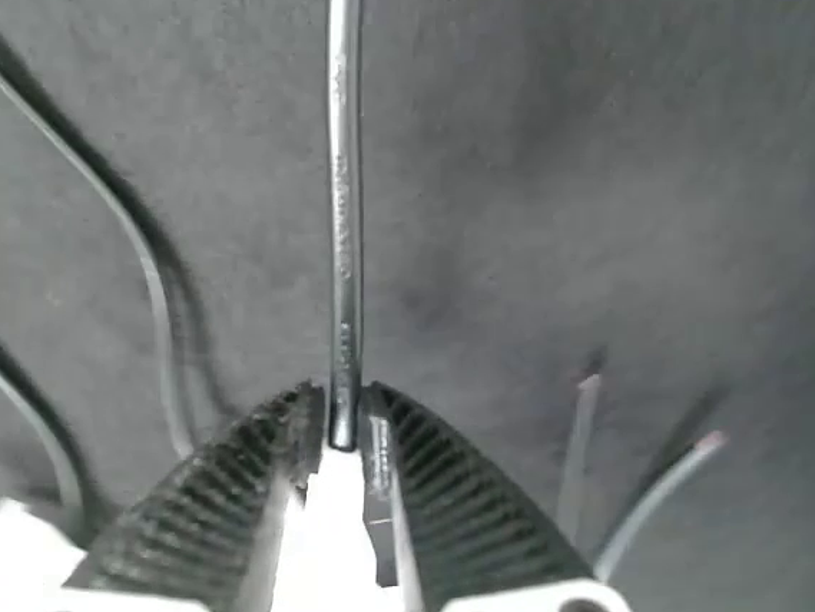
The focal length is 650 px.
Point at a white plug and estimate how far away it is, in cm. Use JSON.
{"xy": [16, 551], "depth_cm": 20.2}
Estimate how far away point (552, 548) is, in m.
0.09
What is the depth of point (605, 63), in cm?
13.7
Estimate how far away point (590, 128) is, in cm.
14.2
